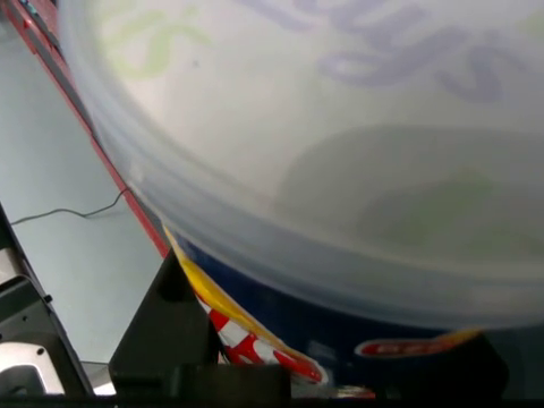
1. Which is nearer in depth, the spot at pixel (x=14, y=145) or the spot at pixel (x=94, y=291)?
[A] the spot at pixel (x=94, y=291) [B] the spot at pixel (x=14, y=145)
A
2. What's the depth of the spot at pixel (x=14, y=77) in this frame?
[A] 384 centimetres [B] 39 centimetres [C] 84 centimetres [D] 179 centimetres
D
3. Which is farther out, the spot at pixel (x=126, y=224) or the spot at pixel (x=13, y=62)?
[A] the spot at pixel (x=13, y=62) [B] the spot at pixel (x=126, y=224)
A
